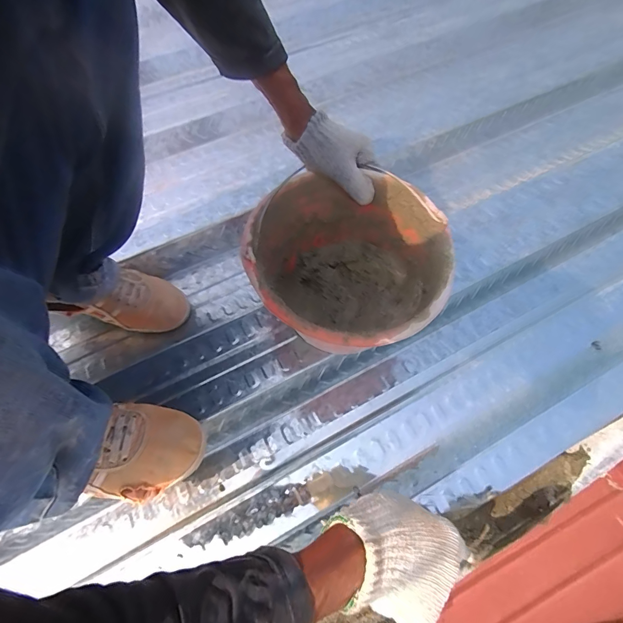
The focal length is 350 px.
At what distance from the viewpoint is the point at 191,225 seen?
2.101 feet

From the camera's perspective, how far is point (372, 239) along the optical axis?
51.4 centimetres

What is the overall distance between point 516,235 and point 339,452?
1.492 ft

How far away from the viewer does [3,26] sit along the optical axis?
283 mm

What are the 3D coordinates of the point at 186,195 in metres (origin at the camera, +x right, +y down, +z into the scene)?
(-0.240, -0.223, 0.676)

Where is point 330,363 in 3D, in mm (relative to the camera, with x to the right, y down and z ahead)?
(29, 76, 521)

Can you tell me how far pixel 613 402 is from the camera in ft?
1.545

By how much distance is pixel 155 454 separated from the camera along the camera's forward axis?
0.415 meters

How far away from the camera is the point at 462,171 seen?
2.442 feet

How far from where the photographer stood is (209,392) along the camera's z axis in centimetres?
49.5

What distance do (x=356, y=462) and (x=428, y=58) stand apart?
102.6cm

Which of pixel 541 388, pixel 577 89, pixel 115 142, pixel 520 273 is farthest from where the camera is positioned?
pixel 577 89

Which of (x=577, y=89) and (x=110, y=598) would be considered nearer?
(x=110, y=598)

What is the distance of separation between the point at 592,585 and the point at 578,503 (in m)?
0.452

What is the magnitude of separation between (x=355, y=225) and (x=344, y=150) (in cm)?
10.8

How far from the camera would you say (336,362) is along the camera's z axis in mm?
523

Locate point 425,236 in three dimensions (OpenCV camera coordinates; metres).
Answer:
(0.143, -0.094, 0.441)

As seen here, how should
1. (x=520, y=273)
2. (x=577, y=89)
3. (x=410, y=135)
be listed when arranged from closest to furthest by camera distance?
1. (x=520, y=273)
2. (x=410, y=135)
3. (x=577, y=89)

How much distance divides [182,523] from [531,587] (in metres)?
2.321

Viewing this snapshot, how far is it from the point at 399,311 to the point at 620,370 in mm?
348

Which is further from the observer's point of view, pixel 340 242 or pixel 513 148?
pixel 513 148

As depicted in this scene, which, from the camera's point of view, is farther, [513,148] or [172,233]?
[513,148]

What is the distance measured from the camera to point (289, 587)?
26.1 cm
